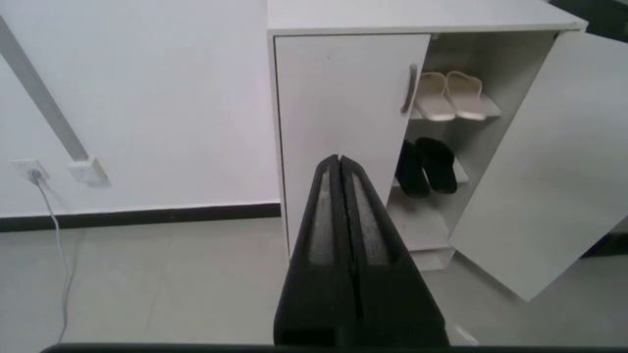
### Tell me how far it is between the surface at (507, 313) and the surface at (375, 54). I need it in inches.
31.6 in

### Tell me how far it is between the surface at (197, 329) and the surface at (394, 163). I need it in inches.
25.1 in

### Tell me how far it is between the surface at (349, 47) and the surface at (598, 272). I need it in inches.
41.4 in

### Tell me the distance from the viewpoint to the surface at (197, 329). I need it in inches.
31.7 in

### how about the surface at (375, 54), is it farther than 10 in from the camera
Reply YES or NO.
YES

### What's farther from the viewpoint: the surface at (483, 273) or the surface at (394, 163)?
the surface at (483, 273)

### Does the gap between the lens and the surface at (507, 313) exceed 20 in? Reply YES or NO.
YES

